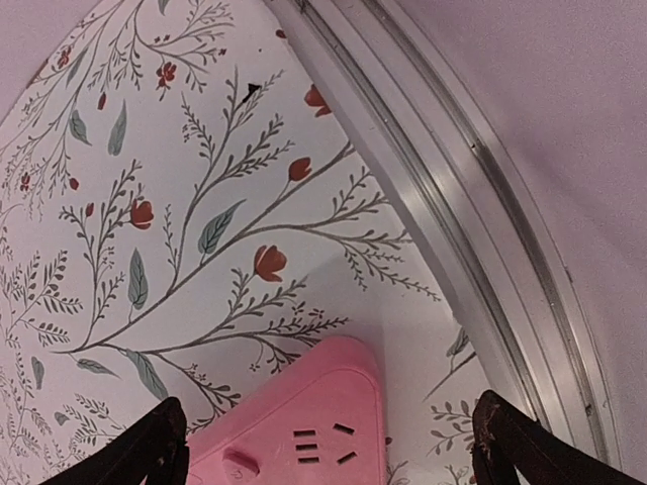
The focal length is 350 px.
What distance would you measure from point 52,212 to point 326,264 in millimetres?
181

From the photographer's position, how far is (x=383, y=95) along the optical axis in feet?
0.489

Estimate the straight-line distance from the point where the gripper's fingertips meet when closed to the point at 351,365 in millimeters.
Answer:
21

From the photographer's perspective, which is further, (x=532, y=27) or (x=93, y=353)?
(x=93, y=353)

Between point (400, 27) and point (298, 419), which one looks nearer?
point (298, 419)

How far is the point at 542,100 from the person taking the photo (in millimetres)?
110

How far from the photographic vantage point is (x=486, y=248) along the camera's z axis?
14.2 cm

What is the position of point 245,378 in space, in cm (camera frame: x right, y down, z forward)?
(-3.8, 6.5, 15.1)

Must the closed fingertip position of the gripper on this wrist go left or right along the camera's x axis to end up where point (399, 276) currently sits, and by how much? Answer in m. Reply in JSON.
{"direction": "right", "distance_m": 0.029}

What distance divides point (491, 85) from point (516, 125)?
0.022 m

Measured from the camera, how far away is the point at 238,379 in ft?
0.497

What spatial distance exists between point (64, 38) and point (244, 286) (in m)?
0.227

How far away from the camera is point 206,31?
0.148 meters

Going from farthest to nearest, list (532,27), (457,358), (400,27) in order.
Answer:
1. (400,27)
2. (457,358)
3. (532,27)

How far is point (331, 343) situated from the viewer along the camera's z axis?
0.120m

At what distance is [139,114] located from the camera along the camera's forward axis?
0.157m

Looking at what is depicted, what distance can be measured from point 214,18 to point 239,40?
0.93 inches

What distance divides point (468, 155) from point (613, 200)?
0.236 feet

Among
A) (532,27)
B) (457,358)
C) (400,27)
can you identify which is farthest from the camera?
(400,27)

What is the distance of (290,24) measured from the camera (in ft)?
0.468

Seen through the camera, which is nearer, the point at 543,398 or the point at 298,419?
the point at 298,419

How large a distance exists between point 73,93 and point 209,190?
0.133 metres

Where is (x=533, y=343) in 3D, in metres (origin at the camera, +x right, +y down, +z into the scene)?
(0.099, 0.049, 0.138)

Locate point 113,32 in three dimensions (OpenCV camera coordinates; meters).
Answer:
(-0.132, -0.130, 0.160)

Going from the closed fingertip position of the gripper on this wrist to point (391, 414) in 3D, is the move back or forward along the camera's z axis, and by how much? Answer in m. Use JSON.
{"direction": "forward", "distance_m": 0.045}

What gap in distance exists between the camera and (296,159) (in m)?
0.141

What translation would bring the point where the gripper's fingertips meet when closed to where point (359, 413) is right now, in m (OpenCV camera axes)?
(0.011, 0.007, 0.016)
